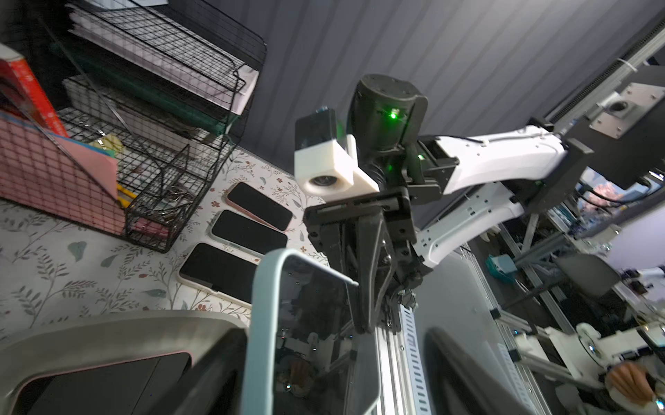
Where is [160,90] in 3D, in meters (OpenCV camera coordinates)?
(-0.318, -0.203, 0.432)

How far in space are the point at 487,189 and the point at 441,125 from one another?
282 millimetres

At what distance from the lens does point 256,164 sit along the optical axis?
2.069 ft

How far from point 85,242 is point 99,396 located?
196 mm

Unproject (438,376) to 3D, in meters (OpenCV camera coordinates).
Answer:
(0.038, 0.056, 0.082)

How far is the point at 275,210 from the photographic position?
55.2 cm

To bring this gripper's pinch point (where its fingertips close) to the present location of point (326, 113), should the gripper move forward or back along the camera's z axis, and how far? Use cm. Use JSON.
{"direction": "forward", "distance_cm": 4.3}

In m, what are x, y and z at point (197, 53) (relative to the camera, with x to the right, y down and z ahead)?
(-0.260, -0.279, 0.450)

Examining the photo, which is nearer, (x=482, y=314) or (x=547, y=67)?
(x=547, y=67)

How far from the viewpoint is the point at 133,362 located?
27.6 centimetres

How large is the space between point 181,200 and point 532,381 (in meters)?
0.992

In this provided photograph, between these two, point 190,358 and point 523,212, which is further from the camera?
point 523,212

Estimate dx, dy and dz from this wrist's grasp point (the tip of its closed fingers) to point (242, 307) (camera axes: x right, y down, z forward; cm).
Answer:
(-14.9, 10.5, 29.1)

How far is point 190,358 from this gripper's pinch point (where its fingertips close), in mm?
312

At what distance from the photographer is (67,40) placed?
373 mm

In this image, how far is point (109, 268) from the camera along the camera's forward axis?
328mm

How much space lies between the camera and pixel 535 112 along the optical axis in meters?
0.608

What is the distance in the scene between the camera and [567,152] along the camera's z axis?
0.321 m

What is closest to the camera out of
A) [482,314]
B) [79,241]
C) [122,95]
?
[79,241]

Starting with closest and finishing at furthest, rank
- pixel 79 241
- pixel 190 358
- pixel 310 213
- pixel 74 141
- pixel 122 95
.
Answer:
pixel 310 213 → pixel 74 141 → pixel 190 358 → pixel 79 241 → pixel 122 95

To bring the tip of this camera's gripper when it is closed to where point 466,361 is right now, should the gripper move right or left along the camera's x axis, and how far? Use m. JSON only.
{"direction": "right", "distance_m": 0.042}

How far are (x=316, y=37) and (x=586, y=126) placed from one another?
70.8 centimetres

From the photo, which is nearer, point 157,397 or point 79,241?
point 157,397

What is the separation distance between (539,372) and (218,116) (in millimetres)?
1079

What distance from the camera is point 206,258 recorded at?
395 mm

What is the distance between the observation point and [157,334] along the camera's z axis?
291 mm

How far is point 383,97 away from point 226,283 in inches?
13.87
